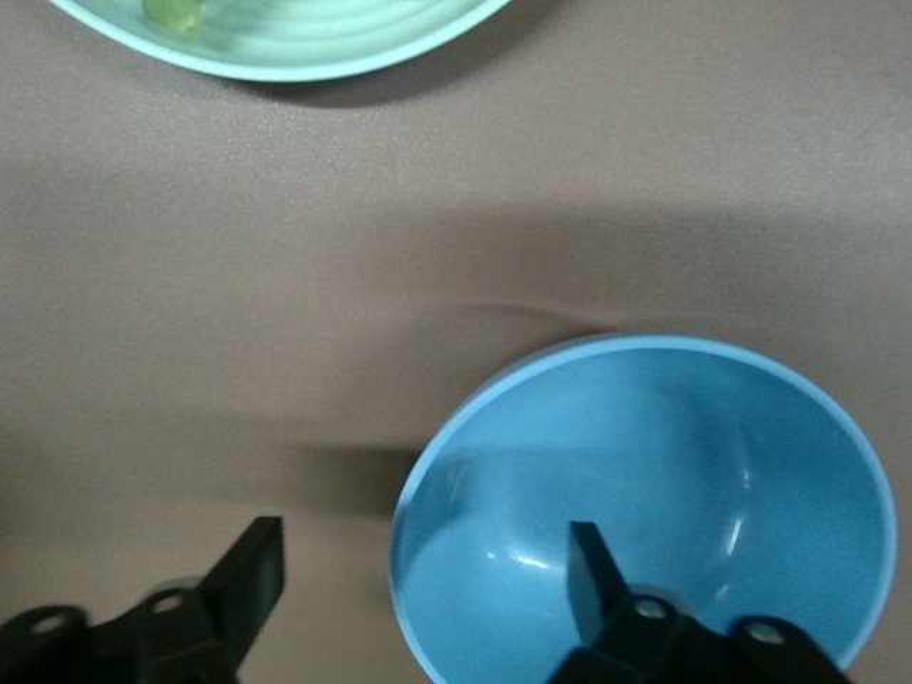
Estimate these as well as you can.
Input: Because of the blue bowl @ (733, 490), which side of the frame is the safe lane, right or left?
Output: Left
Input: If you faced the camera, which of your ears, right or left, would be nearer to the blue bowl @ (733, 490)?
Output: Left
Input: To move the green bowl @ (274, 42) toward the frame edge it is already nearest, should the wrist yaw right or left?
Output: Right
